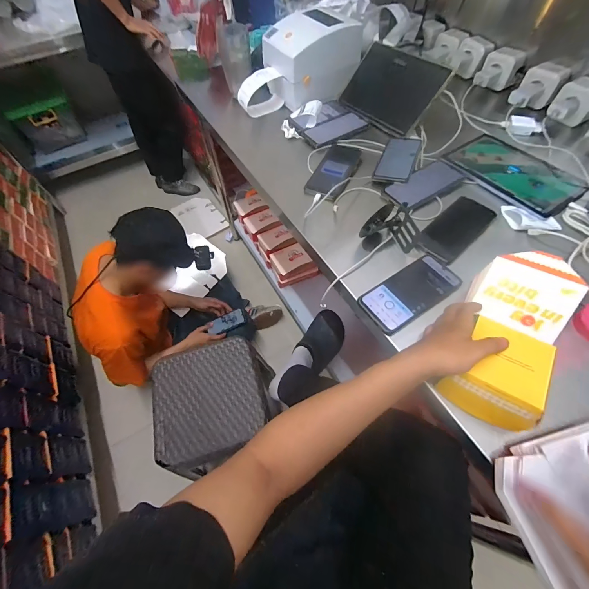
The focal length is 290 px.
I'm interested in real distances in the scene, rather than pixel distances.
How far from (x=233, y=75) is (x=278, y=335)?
1.092 m

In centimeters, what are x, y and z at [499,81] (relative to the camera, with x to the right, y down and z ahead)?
(61.2, -63.7, 87.0)

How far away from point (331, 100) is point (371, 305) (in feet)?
2.326

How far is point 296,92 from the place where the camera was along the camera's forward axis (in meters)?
0.787

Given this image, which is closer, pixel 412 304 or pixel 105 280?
pixel 412 304

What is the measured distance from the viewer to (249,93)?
799 millimetres

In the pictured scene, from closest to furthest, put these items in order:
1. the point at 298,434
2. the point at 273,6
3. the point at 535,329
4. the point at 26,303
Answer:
the point at 298,434, the point at 535,329, the point at 26,303, the point at 273,6

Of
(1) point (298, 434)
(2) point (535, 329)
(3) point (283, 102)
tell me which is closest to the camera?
(1) point (298, 434)

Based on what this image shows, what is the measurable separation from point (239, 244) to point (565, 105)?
4.887 feet

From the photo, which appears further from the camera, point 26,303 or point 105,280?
point 26,303

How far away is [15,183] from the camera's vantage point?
1575 millimetres

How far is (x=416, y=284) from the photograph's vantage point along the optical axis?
504 mm

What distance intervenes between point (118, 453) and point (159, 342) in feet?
1.763

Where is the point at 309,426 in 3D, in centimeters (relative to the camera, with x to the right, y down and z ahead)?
(1.7, 15.8, 35.4)

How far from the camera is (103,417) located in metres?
1.327

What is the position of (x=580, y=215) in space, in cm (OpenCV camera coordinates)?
(56.8, -15.7, 59.5)

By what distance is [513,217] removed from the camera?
1.936ft

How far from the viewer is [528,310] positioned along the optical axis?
1.401ft

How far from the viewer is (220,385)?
807 mm

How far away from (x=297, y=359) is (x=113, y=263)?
2.114ft

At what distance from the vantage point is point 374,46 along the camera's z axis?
801mm

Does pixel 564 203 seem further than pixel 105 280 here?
No

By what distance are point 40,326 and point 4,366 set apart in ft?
0.988
